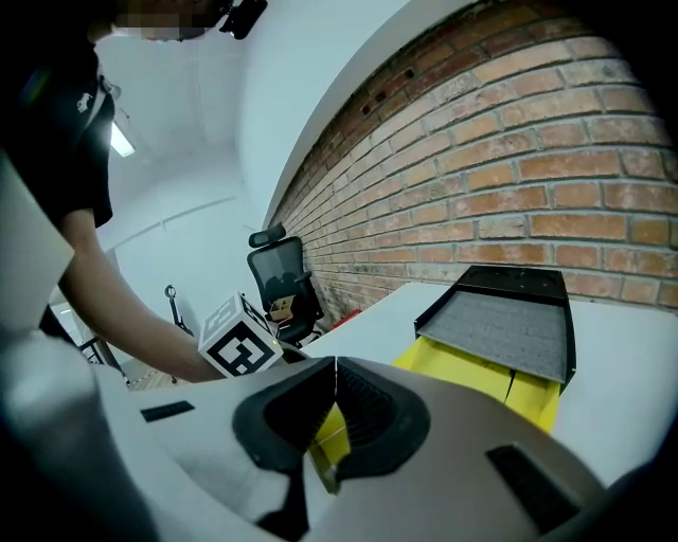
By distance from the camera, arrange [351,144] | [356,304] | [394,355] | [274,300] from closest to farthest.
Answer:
[394,355]
[351,144]
[356,304]
[274,300]

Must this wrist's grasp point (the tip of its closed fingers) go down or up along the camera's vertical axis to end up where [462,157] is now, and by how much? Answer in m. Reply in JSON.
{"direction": "up", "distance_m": 0.331}

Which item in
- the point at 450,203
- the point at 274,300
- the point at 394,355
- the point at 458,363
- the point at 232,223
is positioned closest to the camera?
the point at 458,363

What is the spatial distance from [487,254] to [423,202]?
8.72 inches

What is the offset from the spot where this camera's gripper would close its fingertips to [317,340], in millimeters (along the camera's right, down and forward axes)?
(-48, 105, 272)

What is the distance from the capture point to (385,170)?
455mm

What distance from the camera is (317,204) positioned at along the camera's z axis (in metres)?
0.888

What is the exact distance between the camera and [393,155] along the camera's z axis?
40.8 centimetres

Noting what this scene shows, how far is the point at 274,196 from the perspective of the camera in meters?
1.118

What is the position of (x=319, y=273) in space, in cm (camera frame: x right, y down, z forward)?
(-15.8, -2.3, 124.4)

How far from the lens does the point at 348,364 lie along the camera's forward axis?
0.305ft

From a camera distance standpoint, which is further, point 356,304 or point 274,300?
point 274,300

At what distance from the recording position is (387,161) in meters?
0.432

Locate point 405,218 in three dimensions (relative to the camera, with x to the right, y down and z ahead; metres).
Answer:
(0.210, -0.186, 0.473)

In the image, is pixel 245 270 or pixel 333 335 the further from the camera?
pixel 245 270

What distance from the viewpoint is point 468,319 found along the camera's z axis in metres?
0.195

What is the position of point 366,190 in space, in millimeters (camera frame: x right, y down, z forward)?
(100, -328, 556)

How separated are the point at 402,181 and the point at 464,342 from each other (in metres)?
0.459

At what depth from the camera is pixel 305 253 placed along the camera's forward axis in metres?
1.346

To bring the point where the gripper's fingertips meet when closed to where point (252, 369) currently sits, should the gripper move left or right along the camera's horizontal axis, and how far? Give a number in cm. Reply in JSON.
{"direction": "left", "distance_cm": 8.4}

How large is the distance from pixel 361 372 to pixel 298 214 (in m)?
1.272

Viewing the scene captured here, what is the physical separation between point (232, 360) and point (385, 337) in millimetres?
280

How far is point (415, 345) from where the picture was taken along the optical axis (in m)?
0.211

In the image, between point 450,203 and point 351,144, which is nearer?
point 450,203

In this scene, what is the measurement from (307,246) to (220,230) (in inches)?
71.72

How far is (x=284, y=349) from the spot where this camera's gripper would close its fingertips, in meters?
0.160

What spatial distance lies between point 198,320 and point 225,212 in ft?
5.704
